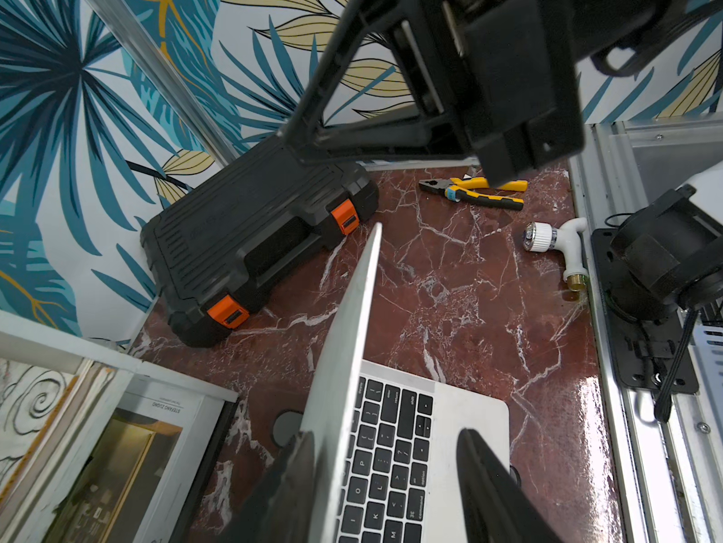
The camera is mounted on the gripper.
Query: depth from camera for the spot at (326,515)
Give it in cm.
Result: Somewhere near 7.9 cm.
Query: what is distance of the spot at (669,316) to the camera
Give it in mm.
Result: It's roughly 322 mm from the lens.
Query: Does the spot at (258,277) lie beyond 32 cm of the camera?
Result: Yes
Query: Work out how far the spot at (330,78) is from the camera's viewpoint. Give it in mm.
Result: I'd say 114 mm.
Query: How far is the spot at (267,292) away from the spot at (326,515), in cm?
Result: Looks like 44.0 cm.
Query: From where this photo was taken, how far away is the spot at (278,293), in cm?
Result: The depth is 52.2 cm.
